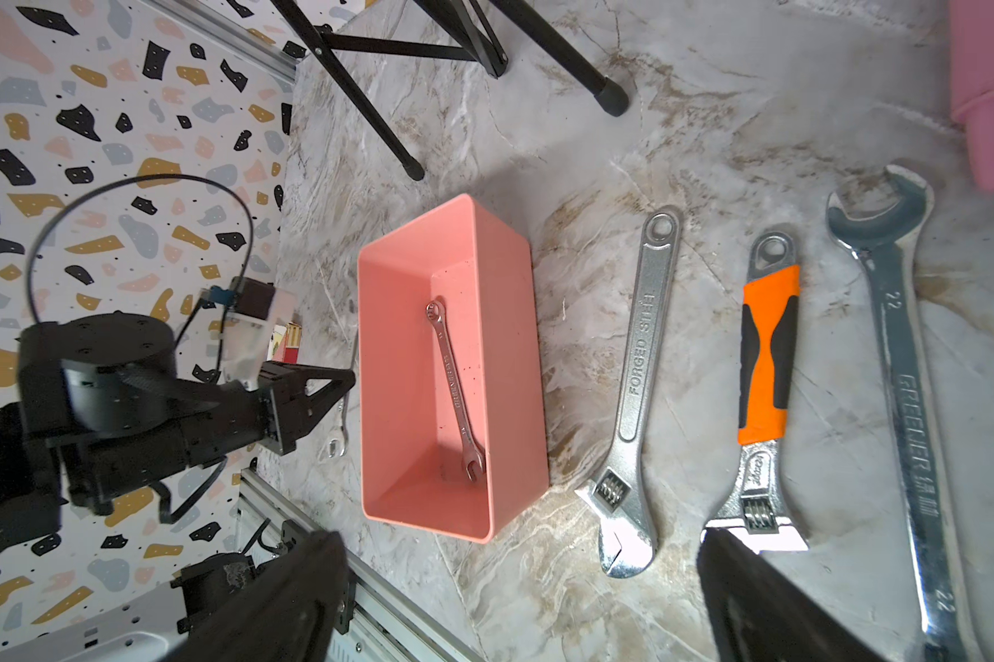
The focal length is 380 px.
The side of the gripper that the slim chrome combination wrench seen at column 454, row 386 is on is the left.
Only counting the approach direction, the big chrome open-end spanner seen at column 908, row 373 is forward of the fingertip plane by 10.5cm.
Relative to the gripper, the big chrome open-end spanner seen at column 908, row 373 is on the right.
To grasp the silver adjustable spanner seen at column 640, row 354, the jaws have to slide right.
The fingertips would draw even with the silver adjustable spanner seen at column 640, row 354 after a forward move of 17.8cm.
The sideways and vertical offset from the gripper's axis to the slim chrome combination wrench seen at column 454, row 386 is 7.4cm left and 12.9cm down.
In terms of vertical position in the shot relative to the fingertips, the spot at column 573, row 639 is further down.
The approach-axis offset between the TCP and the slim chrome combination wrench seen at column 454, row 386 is 26.0cm.
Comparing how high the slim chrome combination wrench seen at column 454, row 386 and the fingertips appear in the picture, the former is higher.
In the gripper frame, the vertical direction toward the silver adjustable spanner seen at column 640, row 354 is down.
